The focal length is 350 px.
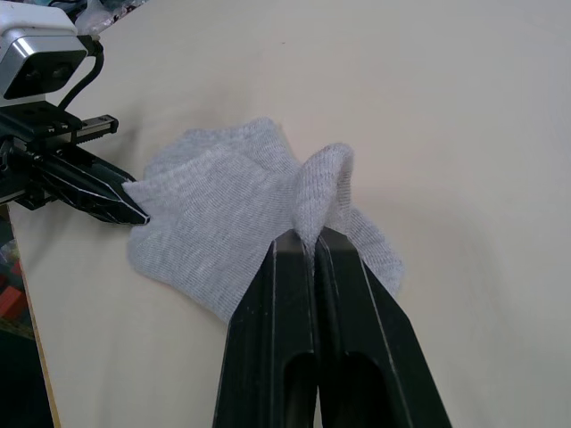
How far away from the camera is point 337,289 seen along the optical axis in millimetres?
66

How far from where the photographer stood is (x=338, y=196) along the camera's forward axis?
0.11m

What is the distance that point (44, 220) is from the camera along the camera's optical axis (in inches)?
11.30

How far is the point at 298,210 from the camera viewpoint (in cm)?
9.4

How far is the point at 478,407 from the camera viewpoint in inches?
4.30

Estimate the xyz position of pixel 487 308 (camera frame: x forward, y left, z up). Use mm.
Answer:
(125, -72, -35)

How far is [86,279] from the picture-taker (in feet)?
0.73

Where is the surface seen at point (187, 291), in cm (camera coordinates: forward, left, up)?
(16.3, 4.6, -3.7)

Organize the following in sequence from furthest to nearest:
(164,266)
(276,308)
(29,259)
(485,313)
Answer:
(29,259) > (164,266) > (485,313) > (276,308)

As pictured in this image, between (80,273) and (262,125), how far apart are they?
154 mm

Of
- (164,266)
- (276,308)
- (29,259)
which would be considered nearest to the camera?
(276,308)

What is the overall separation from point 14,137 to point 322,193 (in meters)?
0.19

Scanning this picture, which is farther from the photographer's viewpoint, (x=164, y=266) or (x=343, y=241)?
(x=164, y=266)

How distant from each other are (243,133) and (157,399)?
0.489ft

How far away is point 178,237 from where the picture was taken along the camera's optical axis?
6.95 inches

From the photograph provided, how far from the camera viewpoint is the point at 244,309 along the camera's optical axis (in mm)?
66

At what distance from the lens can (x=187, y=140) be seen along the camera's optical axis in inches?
9.13

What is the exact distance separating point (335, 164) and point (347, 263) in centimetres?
3.9

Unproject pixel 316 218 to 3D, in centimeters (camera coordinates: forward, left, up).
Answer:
(8.9, -0.8, -0.2)

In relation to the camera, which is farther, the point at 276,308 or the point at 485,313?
the point at 485,313

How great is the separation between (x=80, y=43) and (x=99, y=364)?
181mm

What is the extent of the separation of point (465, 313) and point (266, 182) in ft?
0.34
